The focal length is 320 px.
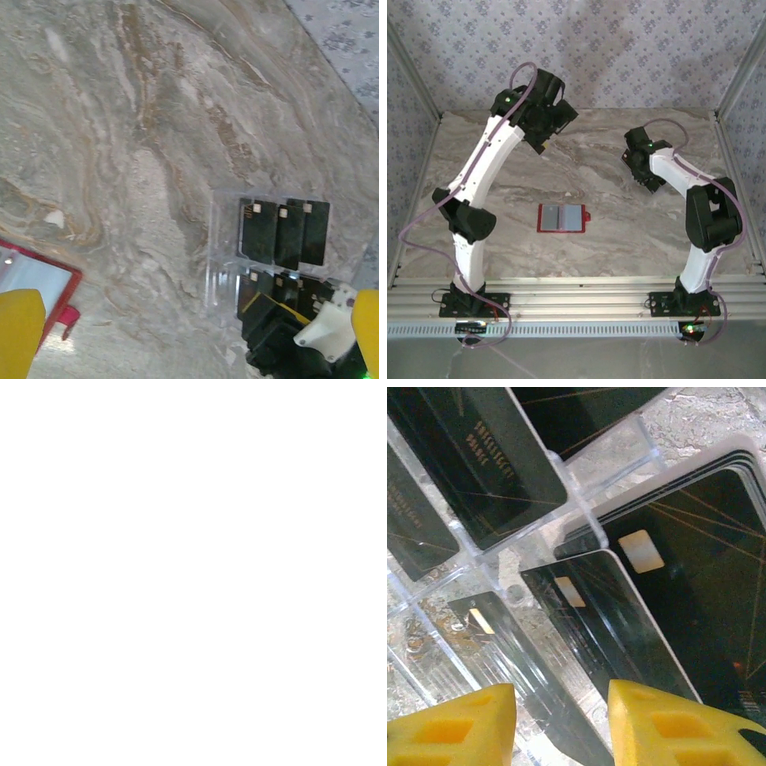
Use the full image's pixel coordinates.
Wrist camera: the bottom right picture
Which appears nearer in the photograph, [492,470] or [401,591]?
[492,470]

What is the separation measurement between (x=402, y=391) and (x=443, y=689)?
12.9 cm

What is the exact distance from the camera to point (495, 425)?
71 mm

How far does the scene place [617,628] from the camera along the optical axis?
9.1 cm

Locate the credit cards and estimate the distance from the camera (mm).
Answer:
(706, 615), 82 mm

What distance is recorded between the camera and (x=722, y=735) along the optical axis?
0.207 ft

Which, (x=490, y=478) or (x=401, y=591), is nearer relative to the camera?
(x=490, y=478)

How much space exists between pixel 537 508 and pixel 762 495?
1.87 inches

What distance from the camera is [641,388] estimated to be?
6.4 cm

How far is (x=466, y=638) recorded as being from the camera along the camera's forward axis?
157mm

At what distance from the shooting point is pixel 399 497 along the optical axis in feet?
0.30

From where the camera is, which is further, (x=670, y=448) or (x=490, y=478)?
(x=670, y=448)

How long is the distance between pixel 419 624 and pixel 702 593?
127mm

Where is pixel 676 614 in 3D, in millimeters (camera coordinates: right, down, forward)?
(26, 10, 86)

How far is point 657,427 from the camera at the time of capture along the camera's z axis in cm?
18.8

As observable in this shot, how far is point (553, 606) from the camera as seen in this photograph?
0.350ft

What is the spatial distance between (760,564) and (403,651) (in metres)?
0.15

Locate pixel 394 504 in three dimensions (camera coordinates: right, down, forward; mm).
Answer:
(-56, -22, 95)
